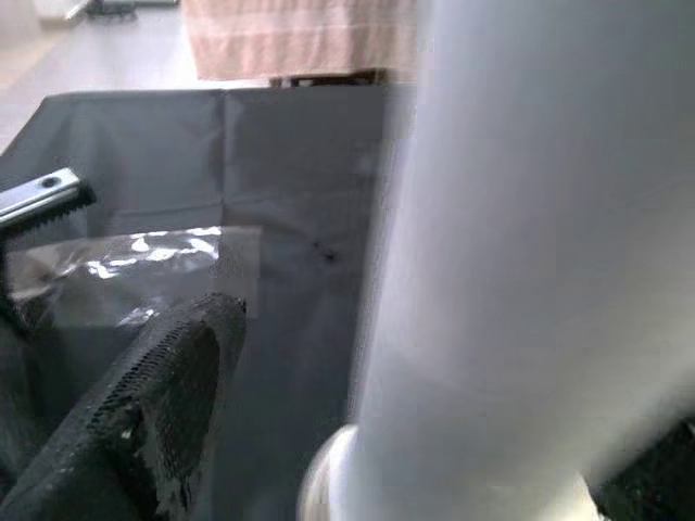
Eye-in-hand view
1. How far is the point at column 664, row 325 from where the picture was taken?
43 millimetres
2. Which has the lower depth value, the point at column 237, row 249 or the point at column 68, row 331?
The point at column 68, row 331
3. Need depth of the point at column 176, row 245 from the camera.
252 millimetres
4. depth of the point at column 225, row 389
81 millimetres
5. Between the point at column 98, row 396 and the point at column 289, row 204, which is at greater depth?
The point at column 289, row 204
